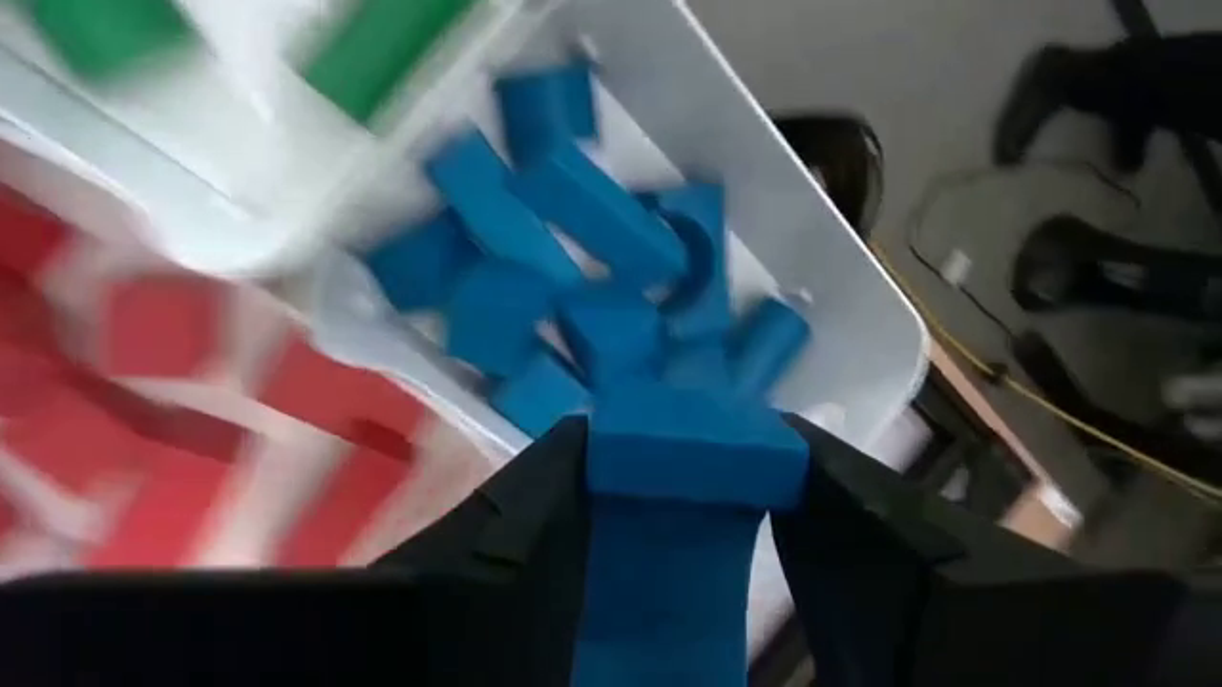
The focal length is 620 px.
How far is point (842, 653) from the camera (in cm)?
7.6
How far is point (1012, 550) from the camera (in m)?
0.063
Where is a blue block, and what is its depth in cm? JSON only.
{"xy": [562, 184], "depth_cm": 22.6}
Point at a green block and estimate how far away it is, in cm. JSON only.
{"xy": [358, 54], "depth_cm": 19.4}
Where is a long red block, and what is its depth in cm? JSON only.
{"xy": [193, 451], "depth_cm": 20.8}
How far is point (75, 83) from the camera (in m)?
0.189
